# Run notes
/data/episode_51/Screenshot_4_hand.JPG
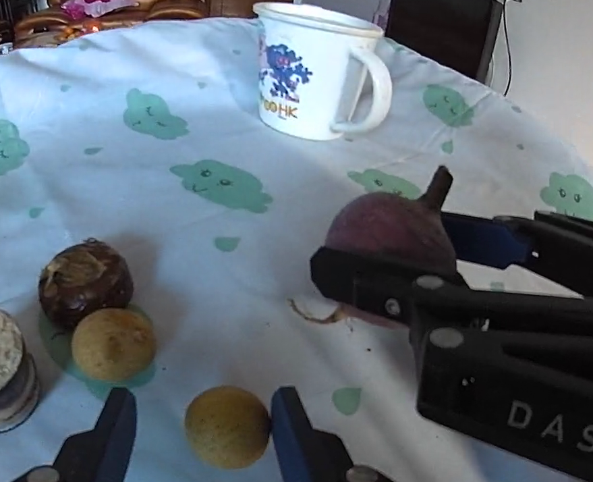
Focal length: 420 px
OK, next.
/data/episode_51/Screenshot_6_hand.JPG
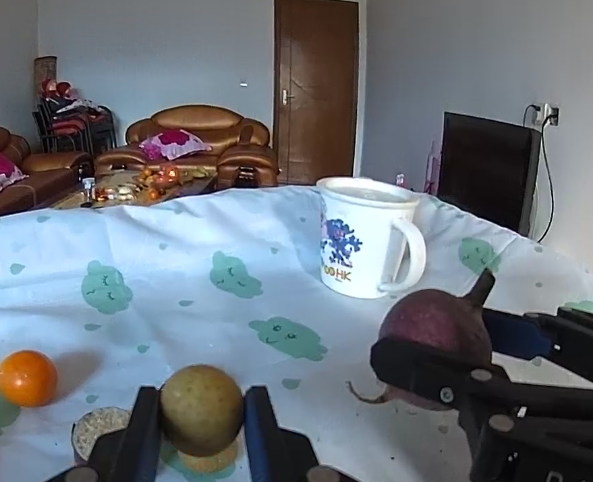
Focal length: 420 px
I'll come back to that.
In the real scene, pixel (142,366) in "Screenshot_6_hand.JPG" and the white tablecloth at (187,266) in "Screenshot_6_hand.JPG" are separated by fifteen centimetres, point to point.
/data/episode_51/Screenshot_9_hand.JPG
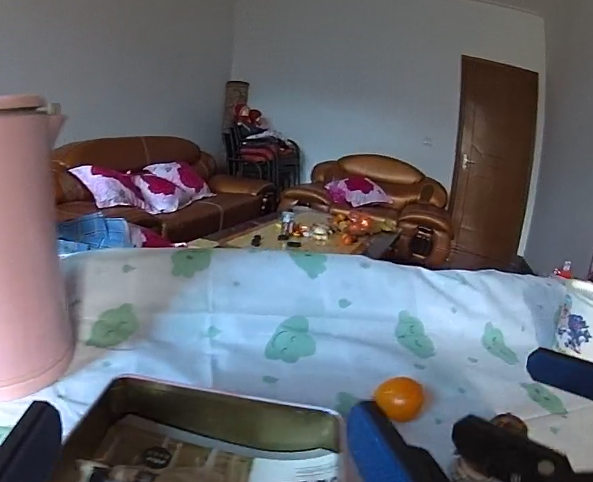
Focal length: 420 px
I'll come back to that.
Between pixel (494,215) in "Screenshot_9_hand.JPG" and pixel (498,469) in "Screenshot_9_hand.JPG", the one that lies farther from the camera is pixel (494,215) in "Screenshot_9_hand.JPG".
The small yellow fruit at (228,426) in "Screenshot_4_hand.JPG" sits ten centimetres from the camera.
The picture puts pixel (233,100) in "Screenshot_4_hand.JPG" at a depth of thirty-five centimetres.
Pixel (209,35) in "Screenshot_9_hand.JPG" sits four hundred five centimetres from the camera.
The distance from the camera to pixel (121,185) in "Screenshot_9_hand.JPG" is two hundred thirty centimetres.
